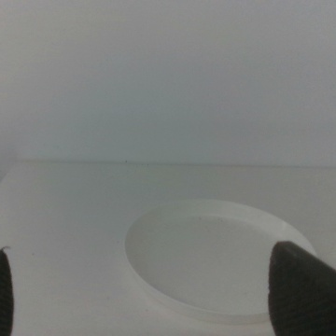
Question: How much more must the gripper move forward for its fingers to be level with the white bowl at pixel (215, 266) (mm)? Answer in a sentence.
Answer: Moving straight along its axis, the tool tip reaches the level of the white bowl at pixel (215, 266) after 247 millimetres.

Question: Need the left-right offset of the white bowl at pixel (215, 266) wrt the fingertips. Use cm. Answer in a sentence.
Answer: The sideways correction needed to align the end effector with the white bowl at pixel (215, 266) is 8 centimetres right.

